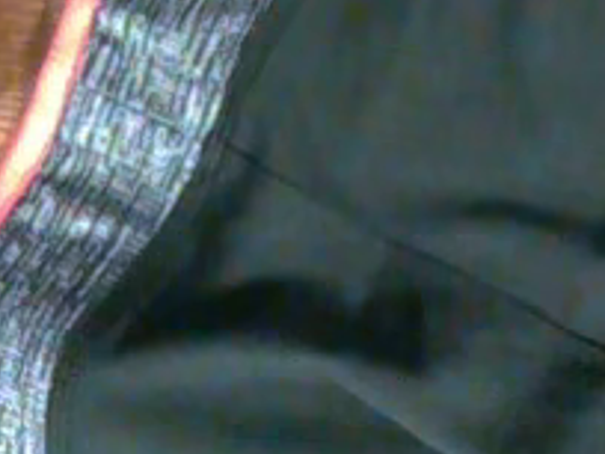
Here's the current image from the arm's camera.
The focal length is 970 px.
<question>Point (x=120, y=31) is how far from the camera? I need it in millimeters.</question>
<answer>257 millimeters.</answer>
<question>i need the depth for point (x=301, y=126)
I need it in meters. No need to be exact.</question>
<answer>0.26 meters.</answer>
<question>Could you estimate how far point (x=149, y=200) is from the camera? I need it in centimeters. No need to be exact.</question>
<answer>26 centimeters.</answer>
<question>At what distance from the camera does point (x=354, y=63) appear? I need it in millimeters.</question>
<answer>258 millimeters.</answer>
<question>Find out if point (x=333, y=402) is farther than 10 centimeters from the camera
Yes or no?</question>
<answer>Yes.</answer>
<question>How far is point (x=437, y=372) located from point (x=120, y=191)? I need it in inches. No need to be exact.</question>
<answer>4 inches.</answer>
